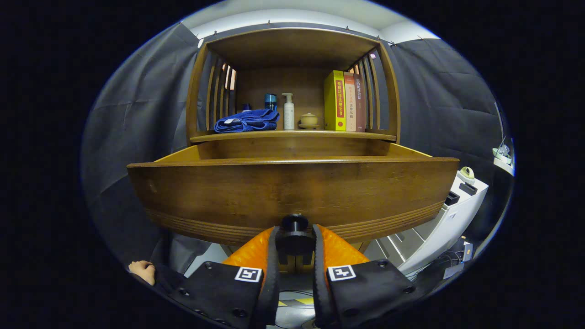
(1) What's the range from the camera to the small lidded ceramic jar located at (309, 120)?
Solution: The camera is separated from the small lidded ceramic jar located at (309, 120) by 56.4 cm.
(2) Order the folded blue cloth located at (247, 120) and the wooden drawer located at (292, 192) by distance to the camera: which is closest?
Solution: Comparing how far the folded blue cloth located at (247, 120) and the wooden drawer located at (292, 192) are from the camera, the nearer is the wooden drawer.
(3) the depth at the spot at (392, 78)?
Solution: The estimated depth of the spot at (392, 78) from the camera is 26.1 cm.
